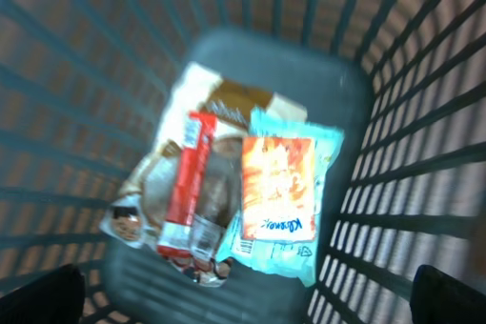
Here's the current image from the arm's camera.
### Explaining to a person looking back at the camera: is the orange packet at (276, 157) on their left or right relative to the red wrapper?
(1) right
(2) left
2

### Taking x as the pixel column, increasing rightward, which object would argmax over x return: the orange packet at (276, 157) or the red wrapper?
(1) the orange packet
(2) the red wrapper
1

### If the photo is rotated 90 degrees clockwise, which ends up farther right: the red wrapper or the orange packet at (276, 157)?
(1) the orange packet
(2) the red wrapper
1

